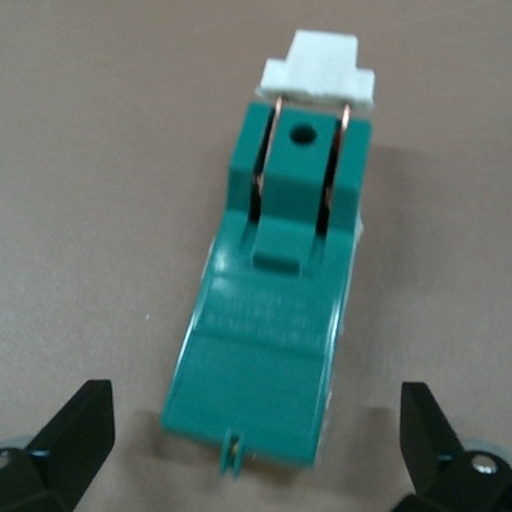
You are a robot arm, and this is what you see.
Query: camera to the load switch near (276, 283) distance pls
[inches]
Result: 5.8in.
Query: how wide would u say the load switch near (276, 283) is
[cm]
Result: 4.4cm.
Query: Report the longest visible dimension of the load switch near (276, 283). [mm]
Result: 142mm.
